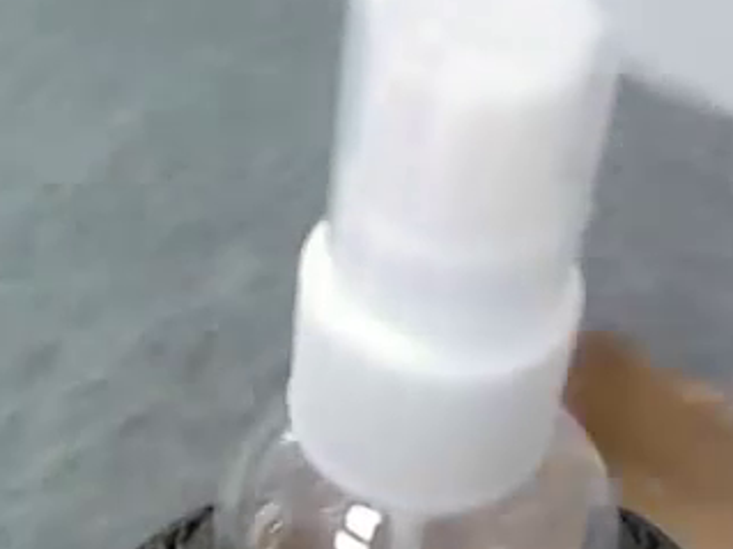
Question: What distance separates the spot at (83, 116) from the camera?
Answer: 19.7 in

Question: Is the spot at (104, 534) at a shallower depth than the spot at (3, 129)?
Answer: yes

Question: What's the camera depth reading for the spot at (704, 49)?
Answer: 20.5 in

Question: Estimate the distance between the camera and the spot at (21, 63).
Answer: 20.6 in

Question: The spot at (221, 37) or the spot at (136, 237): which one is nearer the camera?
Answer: the spot at (136, 237)

